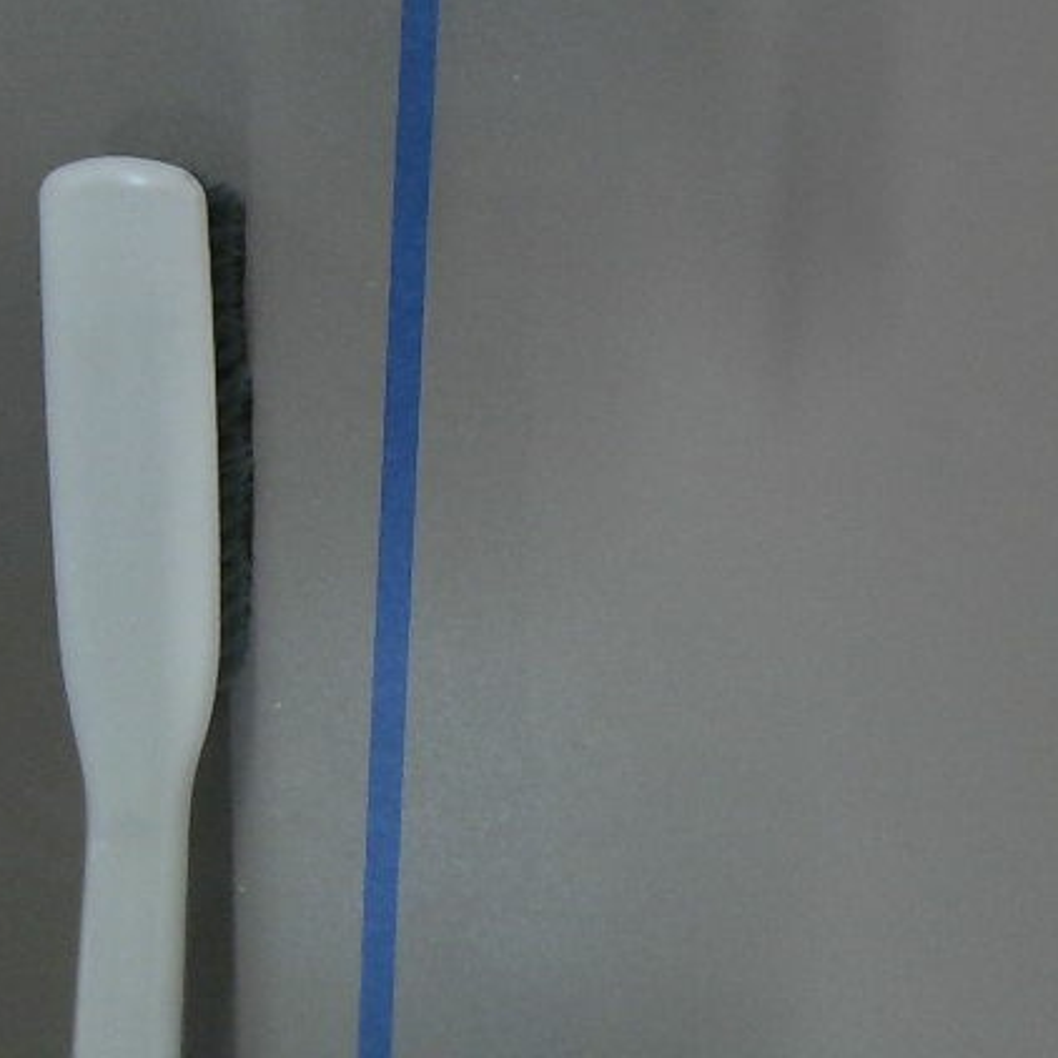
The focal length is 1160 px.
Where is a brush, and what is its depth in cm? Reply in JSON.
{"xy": [146, 374], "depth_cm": 28.5}
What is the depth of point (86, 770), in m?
0.297
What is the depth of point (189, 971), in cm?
34.0
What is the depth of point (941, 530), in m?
0.347
